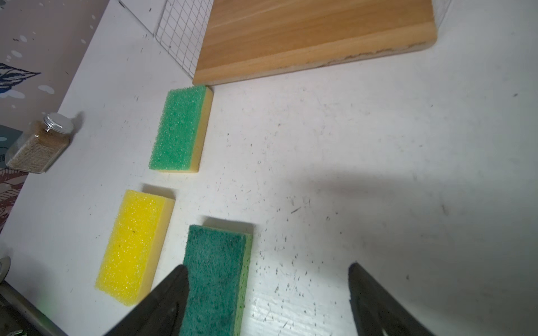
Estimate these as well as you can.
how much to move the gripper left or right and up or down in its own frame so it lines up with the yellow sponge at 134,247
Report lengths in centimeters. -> Left: 16.0 cm; down: 9.8 cm.
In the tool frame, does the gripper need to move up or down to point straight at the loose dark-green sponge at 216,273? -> Down.
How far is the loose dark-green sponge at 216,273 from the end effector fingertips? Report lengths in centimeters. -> ~11.3 cm.
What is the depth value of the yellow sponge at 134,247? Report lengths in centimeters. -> ~22.7 cm.
